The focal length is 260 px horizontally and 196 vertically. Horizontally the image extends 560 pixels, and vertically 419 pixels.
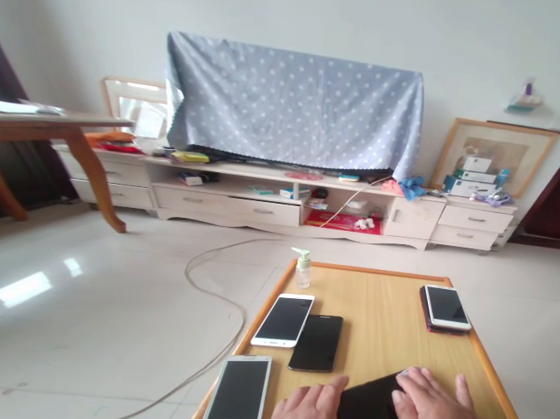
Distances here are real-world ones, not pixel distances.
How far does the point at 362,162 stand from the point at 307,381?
1.60 m

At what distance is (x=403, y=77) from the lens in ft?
4.78

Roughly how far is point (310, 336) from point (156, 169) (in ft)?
6.45

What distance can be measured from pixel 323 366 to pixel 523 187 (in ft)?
7.17

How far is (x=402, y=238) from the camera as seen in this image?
65.23 inches

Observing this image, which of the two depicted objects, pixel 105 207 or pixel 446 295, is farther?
pixel 105 207

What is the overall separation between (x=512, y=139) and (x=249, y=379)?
2.19 metres

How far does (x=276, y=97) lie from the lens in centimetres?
170.1

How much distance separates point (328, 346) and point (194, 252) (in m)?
1.62

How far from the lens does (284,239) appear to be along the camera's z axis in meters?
1.82

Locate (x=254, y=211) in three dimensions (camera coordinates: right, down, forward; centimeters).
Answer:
(-15.4, 2.3, 190.8)

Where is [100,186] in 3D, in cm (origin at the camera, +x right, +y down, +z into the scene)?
(-92.3, -13.1, 186.0)

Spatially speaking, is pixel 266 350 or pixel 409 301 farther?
pixel 409 301

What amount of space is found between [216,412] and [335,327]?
0.727 ft

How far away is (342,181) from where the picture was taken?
1767 mm

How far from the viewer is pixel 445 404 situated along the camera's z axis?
22.6 centimetres

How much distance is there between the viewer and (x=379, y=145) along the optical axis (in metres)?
1.60

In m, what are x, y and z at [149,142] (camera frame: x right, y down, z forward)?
(-0.803, -0.552, 2.249)

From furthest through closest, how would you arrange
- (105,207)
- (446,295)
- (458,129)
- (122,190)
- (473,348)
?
1. (122,190)
2. (105,207)
3. (458,129)
4. (446,295)
5. (473,348)

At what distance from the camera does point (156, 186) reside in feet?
7.17

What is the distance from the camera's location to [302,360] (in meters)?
0.38

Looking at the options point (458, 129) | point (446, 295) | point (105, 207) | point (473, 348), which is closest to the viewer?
point (473, 348)
